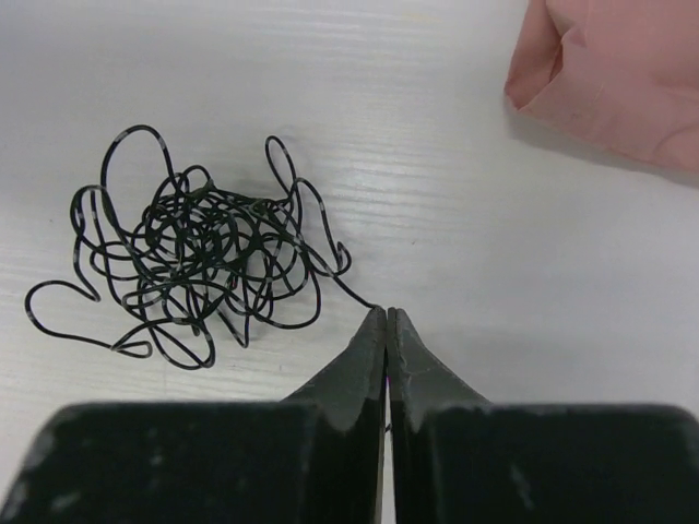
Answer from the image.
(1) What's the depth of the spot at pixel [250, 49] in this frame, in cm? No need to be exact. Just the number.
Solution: 20
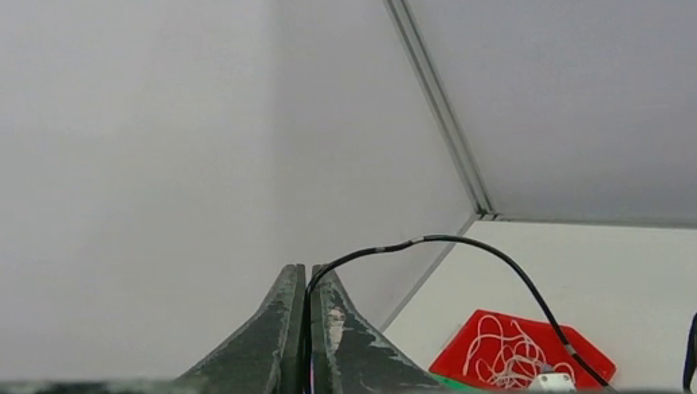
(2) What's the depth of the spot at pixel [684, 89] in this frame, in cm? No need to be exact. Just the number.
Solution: 85
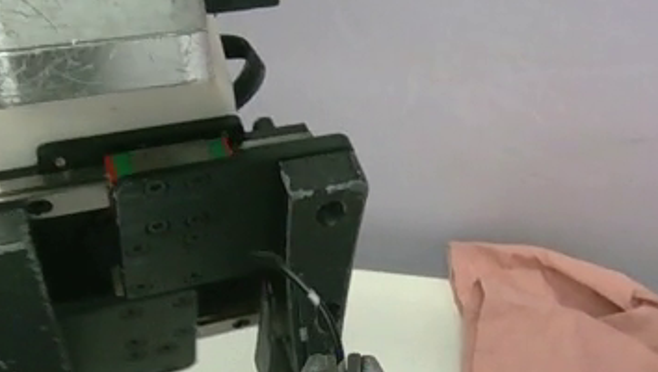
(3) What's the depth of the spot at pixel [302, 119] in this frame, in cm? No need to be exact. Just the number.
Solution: 68
